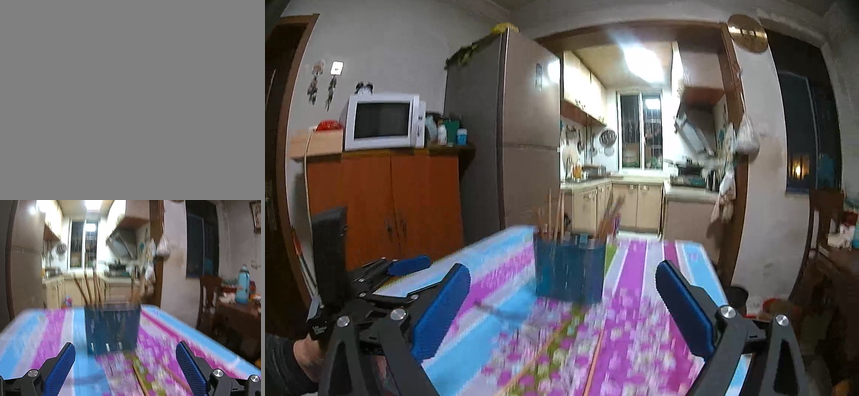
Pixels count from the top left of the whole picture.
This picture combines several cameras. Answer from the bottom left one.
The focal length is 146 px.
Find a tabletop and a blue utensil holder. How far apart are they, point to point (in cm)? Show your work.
Tabletop: pixel (14, 342), depth ≈ 36.9 cm
Blue utensil holder: pixel (112, 328), depth ≈ 35.4 cm
Offset in the image plane ≈ 34.4 cm
Depth offset = 36.9 - 35.4 = 1.5 cm
Total distance = sqrt(offset in the image plane^2 + depth offset^2) = sqrt(34.4^2 + 1.5^2) = 34.4 cm
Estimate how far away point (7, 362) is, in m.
0.266
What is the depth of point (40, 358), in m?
0.320
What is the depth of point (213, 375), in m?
0.064
